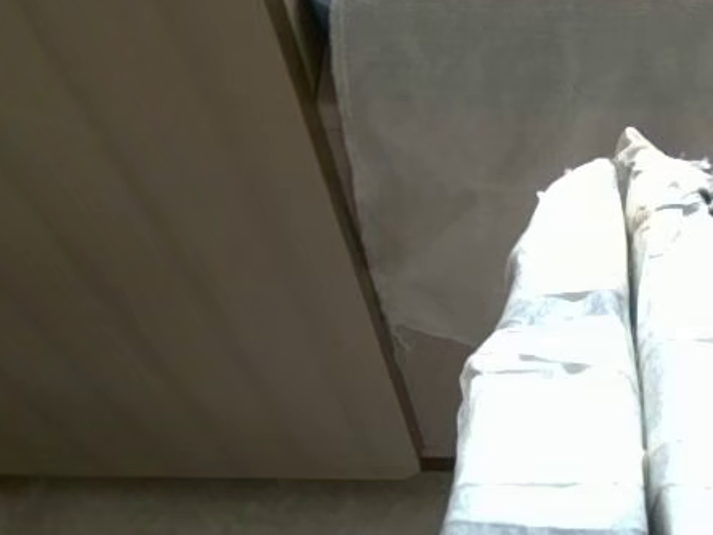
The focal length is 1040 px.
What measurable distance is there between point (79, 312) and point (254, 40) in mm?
220

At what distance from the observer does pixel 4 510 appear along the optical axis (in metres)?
0.77

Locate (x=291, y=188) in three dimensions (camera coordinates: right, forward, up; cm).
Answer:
(-2.3, 39.8, 3.0)

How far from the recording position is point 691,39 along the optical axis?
1.049 feet

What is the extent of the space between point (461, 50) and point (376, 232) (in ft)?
0.36

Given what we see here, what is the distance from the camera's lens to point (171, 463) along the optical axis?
0.68m

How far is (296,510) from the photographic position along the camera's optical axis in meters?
0.73

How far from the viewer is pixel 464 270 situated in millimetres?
437

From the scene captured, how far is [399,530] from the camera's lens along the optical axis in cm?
70.4

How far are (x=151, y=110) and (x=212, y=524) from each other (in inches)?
17.10

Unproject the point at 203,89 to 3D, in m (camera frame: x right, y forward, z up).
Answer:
(-0.049, 0.352, 0.059)

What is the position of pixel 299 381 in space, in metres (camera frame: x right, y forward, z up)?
(-0.027, 0.553, -0.060)

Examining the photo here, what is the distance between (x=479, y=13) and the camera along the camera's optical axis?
330mm

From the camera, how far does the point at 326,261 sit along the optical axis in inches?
17.46

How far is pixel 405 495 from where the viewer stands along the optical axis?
714 millimetres

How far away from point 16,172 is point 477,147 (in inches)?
6.76
